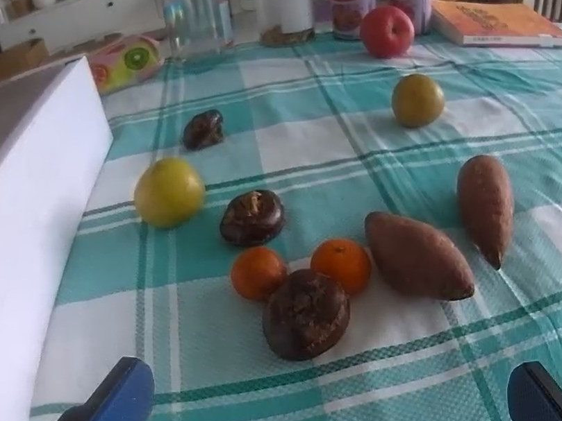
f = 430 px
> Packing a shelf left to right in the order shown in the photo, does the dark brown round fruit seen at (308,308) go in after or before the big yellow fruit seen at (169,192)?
after
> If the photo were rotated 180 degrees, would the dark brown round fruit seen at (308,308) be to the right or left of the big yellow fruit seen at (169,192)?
left
